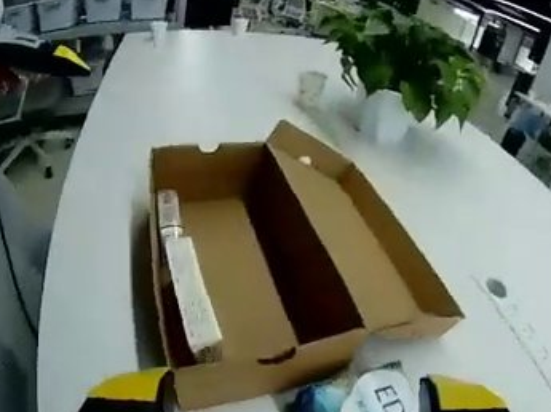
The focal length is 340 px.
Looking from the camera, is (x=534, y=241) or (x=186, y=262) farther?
(x=534, y=241)

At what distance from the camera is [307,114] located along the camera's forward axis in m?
0.79

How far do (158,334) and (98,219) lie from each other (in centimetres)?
19.6

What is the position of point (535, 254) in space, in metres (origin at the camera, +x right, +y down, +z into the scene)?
(0.501, 0.090, 0.505)

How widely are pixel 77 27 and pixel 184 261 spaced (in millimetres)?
2277

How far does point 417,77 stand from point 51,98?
1.75 metres

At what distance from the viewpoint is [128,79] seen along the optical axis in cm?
84.0

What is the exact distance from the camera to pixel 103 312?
30.8cm

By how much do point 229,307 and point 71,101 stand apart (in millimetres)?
2431

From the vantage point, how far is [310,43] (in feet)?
5.23

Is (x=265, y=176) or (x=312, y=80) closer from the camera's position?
(x=265, y=176)

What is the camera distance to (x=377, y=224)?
452 mm

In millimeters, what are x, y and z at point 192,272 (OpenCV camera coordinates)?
(-75, 59, 292)

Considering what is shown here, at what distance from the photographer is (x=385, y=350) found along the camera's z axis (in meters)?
0.33

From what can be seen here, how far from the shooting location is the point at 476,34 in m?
4.85

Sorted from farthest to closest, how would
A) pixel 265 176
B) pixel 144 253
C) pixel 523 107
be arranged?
pixel 523 107
pixel 265 176
pixel 144 253

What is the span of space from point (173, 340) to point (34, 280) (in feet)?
0.66

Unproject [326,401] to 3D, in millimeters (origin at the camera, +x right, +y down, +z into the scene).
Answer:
(37, 147, 221)

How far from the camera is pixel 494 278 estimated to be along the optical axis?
0.44 metres

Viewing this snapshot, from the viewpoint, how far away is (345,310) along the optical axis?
27.2 cm

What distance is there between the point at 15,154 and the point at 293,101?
69.44 inches

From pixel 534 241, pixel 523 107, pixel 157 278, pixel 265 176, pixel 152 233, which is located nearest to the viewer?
pixel 157 278

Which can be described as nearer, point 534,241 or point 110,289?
point 110,289
